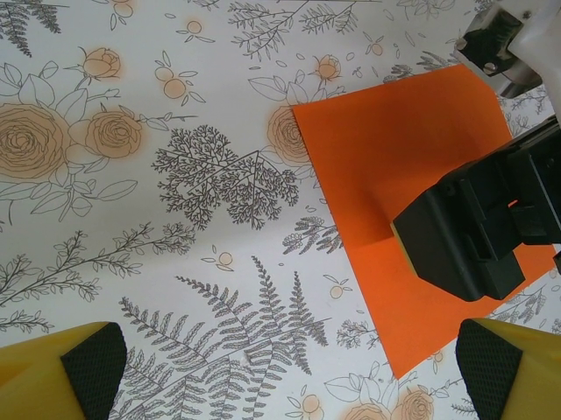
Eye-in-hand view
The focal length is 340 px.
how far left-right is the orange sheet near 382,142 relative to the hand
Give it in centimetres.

Should be 6.8 centimetres right.

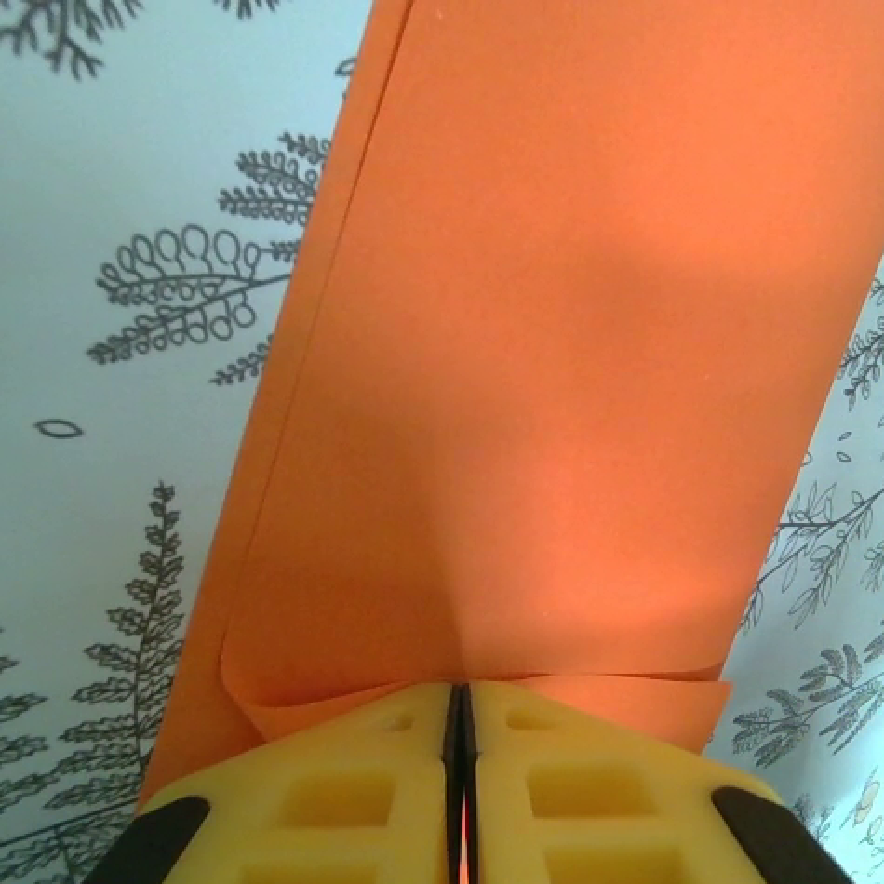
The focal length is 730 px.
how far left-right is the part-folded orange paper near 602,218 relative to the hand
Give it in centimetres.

Should be 1.6 centimetres right.

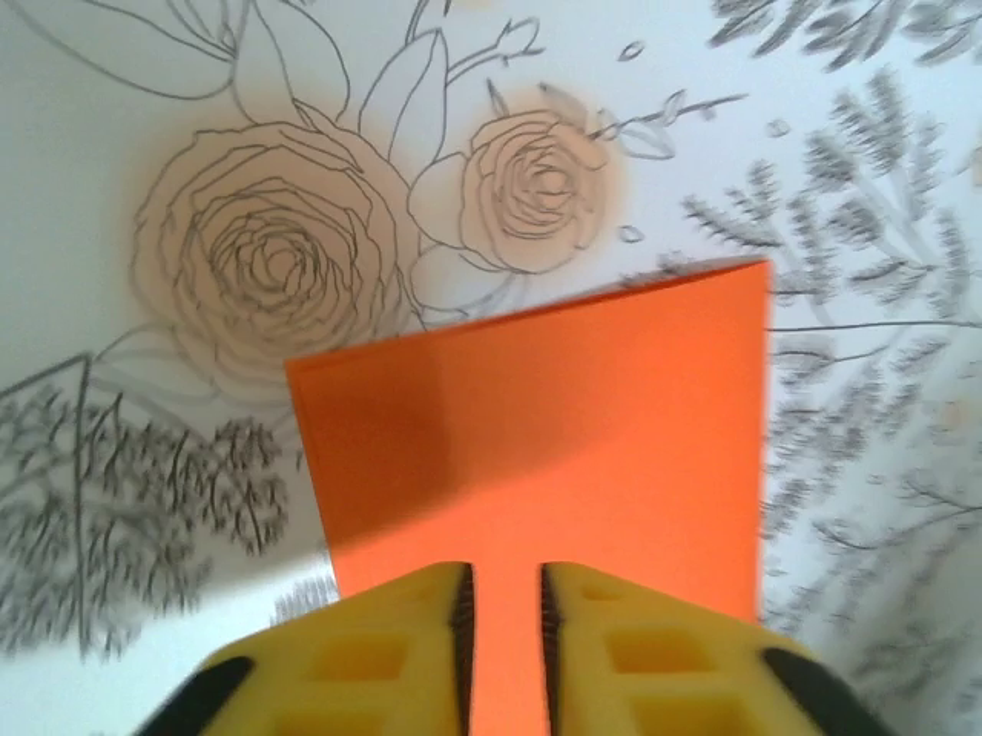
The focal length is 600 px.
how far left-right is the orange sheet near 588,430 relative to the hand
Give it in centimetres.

Should be 1.6 centimetres right.

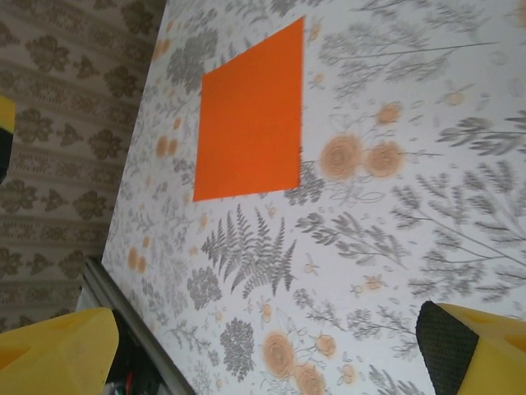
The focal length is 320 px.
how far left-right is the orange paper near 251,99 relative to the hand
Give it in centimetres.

Should be 1.6 centimetres left.

